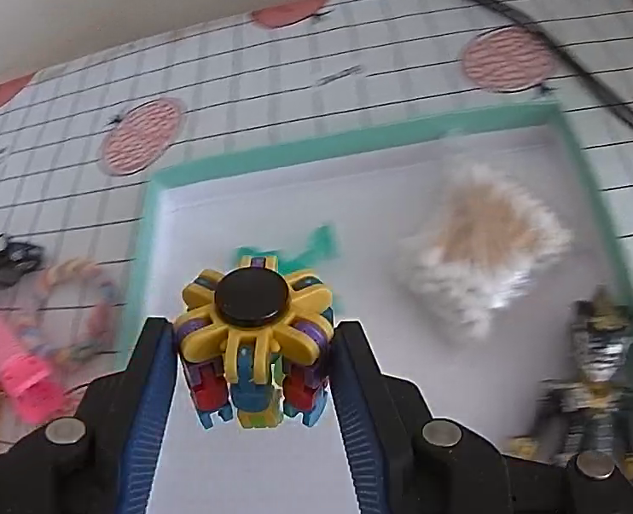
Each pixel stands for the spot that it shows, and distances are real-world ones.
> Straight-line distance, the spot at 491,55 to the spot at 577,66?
Approx. 5.9 centimeters.
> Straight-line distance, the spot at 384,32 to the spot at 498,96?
Approx. 10.2 centimeters.
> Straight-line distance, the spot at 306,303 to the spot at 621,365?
Approx. 16.3 centimeters.
